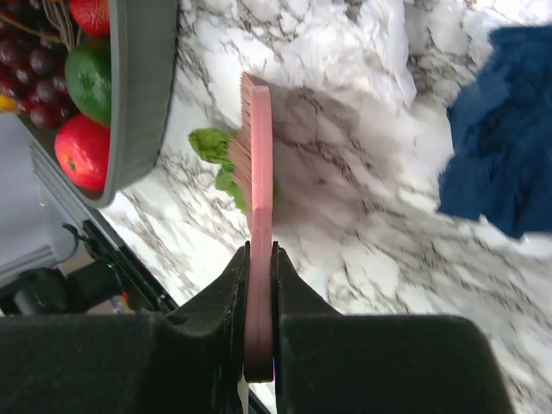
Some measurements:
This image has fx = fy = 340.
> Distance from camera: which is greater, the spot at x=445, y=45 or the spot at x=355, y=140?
The spot at x=355, y=140.
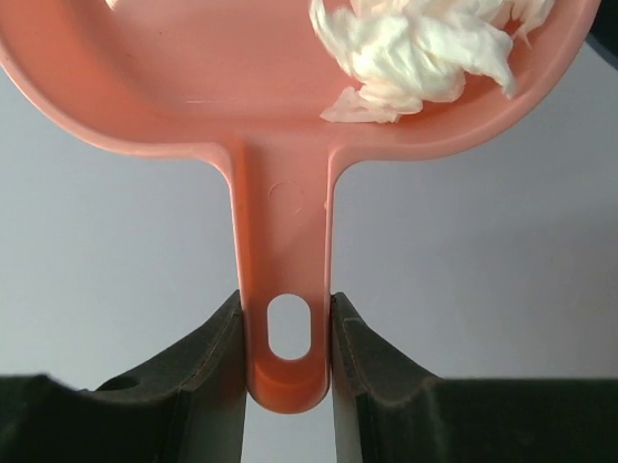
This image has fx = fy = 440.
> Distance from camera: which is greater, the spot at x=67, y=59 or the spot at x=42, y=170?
The spot at x=42, y=170.
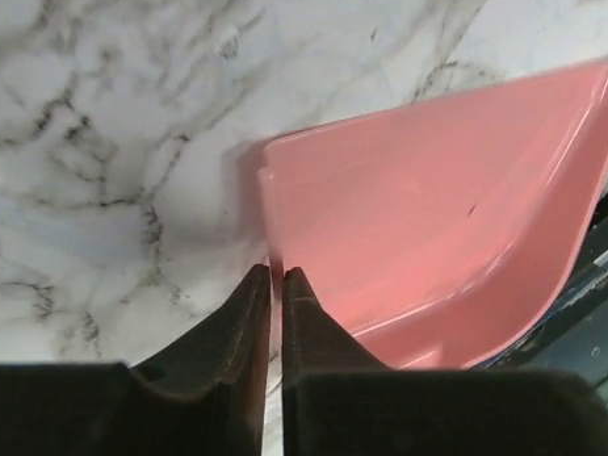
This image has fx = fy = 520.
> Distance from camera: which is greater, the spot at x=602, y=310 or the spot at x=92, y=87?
The spot at x=602, y=310.
